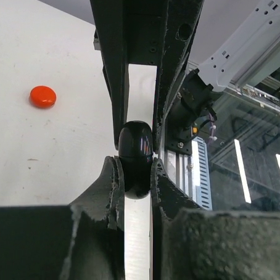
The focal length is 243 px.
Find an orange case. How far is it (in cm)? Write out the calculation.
Location: (43, 96)
Edges: (29, 97), (56, 97)
Size in pixels = 56 - 29 = 27 px
Physical size ~ 5.0 cm
Depth = focal length * physical size / size in pixels = 243 * 5.0 / 27 = 45.0 cm
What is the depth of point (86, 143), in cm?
46.9
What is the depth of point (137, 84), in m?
0.642
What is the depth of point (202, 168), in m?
0.562
